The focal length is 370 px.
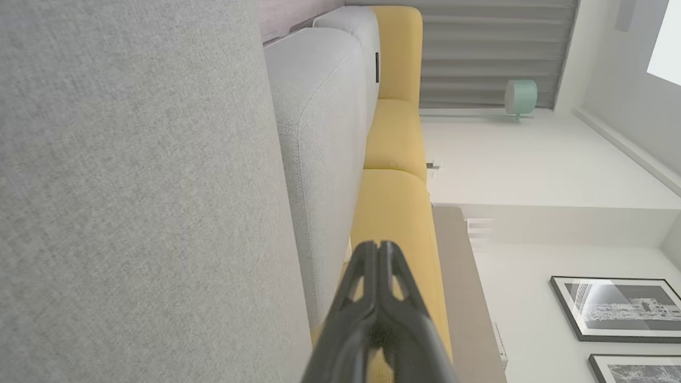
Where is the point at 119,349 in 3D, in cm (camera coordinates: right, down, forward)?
(-10.1, 7.2, 17.1)

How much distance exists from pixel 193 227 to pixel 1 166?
0.365ft

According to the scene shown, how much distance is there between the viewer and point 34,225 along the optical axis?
13.5cm

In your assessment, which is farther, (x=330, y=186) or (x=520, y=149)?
(x=520, y=149)

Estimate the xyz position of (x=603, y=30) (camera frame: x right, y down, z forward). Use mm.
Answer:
(2369, -1468, 3199)

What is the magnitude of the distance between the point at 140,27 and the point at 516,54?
3.970 metres

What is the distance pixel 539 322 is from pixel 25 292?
6.281 ft

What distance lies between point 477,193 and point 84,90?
225.7 cm

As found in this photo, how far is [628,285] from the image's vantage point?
1761mm

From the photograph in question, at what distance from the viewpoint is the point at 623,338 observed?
147.4cm

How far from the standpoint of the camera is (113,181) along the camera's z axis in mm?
170

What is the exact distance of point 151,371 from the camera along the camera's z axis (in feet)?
0.628

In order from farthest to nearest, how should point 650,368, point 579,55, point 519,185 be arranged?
point 579,55 → point 519,185 → point 650,368

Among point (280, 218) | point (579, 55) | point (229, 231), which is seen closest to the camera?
point (229, 231)

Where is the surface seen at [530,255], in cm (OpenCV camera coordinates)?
(111.4, 37.3, 206.4)

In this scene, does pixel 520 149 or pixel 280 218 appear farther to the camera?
pixel 520 149

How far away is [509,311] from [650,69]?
7.408 ft

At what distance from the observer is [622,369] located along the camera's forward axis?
1.334m

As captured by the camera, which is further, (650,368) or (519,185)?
(519,185)

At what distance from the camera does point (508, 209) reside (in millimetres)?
2091

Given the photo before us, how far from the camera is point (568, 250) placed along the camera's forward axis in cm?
208.0

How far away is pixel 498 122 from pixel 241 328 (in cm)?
356.1

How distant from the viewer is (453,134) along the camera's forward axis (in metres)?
3.155
